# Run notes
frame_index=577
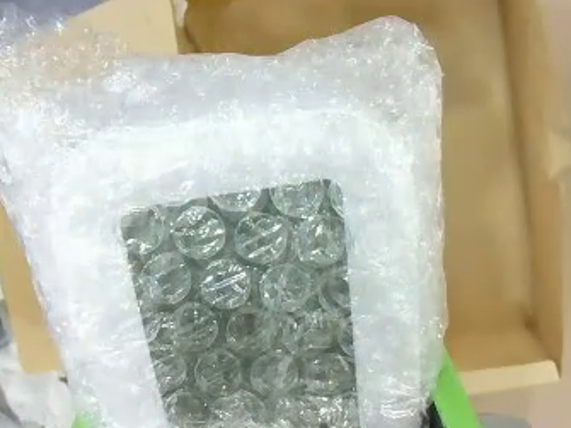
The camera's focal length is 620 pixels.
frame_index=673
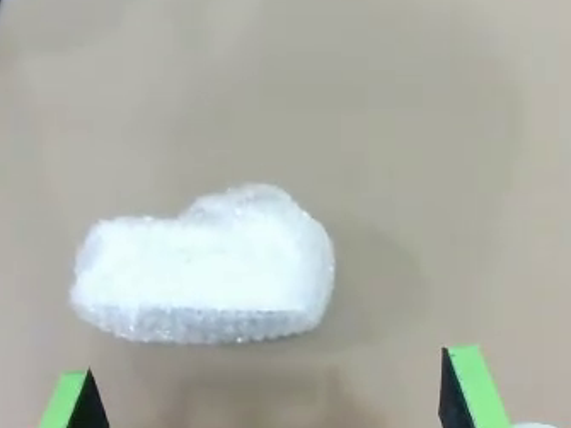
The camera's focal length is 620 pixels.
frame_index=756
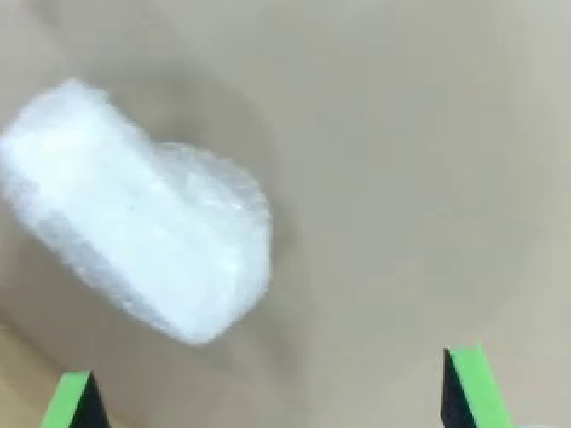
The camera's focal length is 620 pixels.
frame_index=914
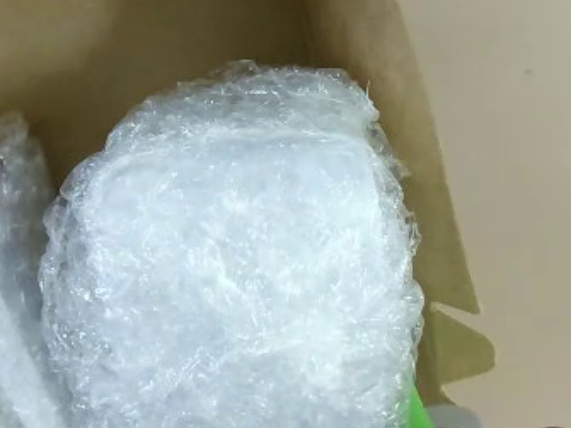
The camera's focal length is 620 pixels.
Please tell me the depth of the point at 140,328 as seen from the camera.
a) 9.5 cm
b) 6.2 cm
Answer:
a)
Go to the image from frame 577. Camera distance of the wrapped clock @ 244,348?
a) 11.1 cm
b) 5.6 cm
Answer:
a)
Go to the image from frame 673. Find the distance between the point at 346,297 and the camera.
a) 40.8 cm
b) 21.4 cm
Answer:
a)
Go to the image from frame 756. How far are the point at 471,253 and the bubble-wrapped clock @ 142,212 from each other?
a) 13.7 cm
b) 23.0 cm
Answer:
b)
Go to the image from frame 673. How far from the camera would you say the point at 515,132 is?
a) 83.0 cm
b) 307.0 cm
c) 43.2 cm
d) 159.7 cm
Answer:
c)
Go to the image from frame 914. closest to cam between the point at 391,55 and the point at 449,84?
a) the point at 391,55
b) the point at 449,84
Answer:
a)
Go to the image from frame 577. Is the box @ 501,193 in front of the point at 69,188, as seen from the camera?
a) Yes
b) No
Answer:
b)
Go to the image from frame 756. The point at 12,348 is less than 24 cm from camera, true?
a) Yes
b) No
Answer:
b)
